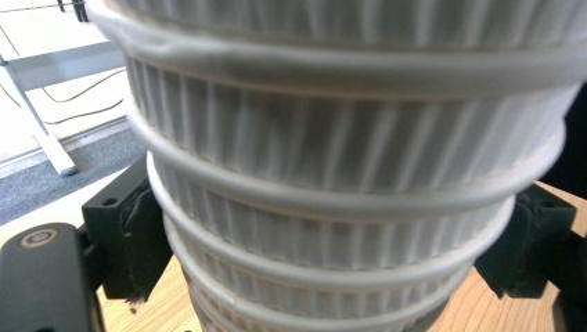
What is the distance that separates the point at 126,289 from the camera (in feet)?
0.24

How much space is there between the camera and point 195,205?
54 millimetres

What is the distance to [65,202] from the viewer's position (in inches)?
13.42

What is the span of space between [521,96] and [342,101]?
0.02 m

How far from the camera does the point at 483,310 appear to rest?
0.26 metres

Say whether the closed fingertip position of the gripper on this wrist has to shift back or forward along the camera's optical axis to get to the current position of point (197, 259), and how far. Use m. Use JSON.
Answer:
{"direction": "back", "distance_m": 0.048}

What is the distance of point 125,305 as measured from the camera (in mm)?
256

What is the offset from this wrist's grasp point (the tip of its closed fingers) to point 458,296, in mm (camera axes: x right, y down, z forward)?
(141, 117, 160)

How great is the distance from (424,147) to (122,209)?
0.06m

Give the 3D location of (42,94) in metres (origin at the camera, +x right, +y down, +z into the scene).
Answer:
(-1.504, -0.428, 1.783)

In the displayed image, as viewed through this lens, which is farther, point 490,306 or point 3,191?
point 3,191

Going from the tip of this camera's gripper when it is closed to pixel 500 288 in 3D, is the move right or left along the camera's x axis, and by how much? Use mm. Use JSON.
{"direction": "right", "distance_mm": 42}

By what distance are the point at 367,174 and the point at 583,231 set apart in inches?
17.15

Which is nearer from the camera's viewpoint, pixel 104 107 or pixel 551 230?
pixel 551 230

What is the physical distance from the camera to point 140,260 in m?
0.07

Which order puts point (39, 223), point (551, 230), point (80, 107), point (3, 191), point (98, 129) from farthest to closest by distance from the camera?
point (80, 107) > point (98, 129) > point (3, 191) > point (39, 223) > point (551, 230)

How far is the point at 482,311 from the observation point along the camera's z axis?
0.26 metres

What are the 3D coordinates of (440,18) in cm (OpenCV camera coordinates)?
(1.6, -1.6, 3.3)

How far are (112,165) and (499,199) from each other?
60.56 inches

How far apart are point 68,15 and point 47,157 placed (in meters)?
1.58

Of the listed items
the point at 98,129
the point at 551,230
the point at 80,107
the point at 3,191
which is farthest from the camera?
the point at 80,107

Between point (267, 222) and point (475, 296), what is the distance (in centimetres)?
30.2

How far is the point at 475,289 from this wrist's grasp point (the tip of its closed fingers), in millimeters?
257

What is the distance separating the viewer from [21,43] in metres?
1.47

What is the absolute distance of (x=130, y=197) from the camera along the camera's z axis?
0.07 meters

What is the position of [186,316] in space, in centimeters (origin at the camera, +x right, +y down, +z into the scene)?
(-9.0, 12.6, 25.0)
